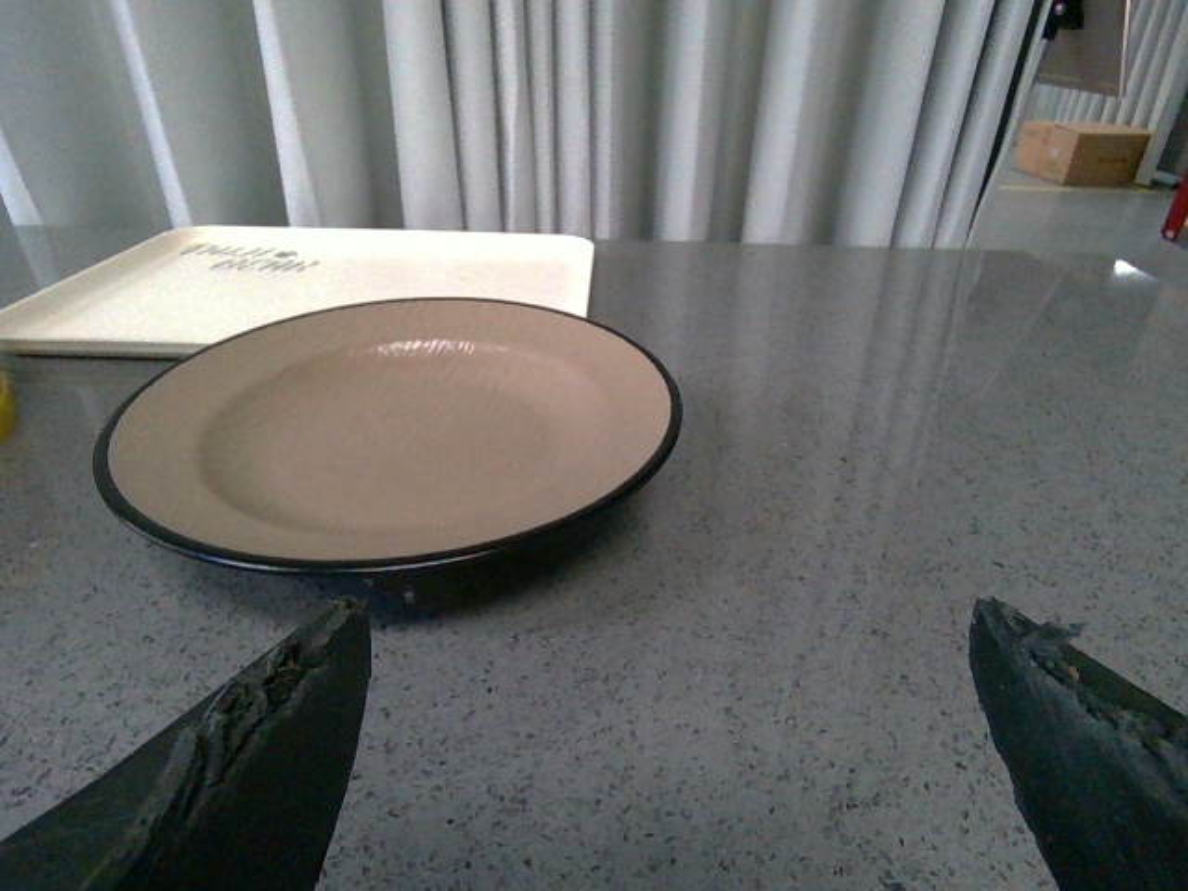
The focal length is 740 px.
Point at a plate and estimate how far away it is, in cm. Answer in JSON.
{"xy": [394, 435], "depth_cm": 33.4}
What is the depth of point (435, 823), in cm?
19.4
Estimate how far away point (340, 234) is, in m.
0.671
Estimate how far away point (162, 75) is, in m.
0.638
